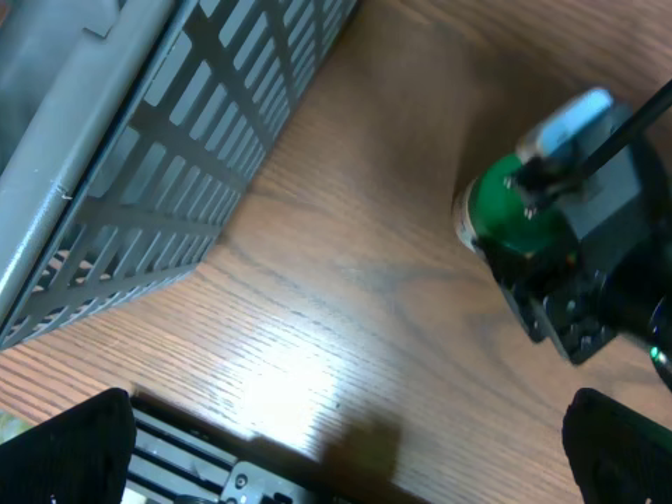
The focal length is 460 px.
Depth to the surface at [605, 374], please. Report lengths in cm. No need to be exact. Answer: 37
Looking at this photo, would you say the surface at [3, 248] is nearer to the camera than the surface at [641, 300]? (Y/N) Answer: Y
Work out which of the surface at [479, 469] and the surface at [627, 195] is closer to the camera. Answer: surface at [627, 195]
In three-dimensional space, how far apart are the surface at [605, 374] and the surface at [627, 195]? Report lengths in cm. No need to be exact. Answer: 22
Where along the depth axis is the surface at [65, 462], counting from the camera? Report lengths in cm. No need to be exact. Answer: 8
From the camera, how far is the surface at [381, 315]? Report lengths in cm. No need to be exact. Answer: 38
Please give distance of the surface at [3, 248] from the surface at [65, 462]. Report lengths in cm. No need to be exact. Answer: 6
Estimate the true distance between the surface at [479, 469] and the surface at [641, 300]. Report lengths in cm. No need to be exact. Answer: 23
